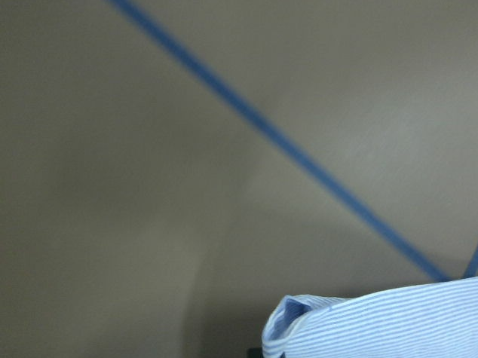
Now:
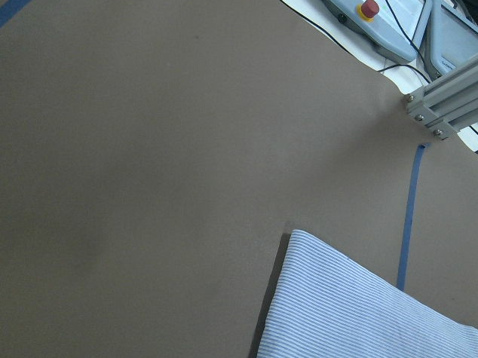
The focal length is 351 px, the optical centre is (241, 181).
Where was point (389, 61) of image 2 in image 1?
out of view
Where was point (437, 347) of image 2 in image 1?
out of view
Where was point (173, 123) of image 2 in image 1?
out of view
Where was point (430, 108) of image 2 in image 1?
out of view
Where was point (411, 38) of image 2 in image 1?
out of view
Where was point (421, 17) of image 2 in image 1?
out of view
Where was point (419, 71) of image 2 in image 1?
out of view
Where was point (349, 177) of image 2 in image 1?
out of view
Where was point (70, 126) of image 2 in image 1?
out of view
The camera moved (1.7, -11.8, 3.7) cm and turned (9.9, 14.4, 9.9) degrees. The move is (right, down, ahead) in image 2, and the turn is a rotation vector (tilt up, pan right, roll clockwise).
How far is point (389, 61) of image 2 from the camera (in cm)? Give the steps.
In image 1: out of view, so can't triangulate
Estimated depth ≈ 63.0 cm
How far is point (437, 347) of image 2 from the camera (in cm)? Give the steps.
In image 1: out of view, so can't triangulate
Estimated depth ≈ 32.4 cm
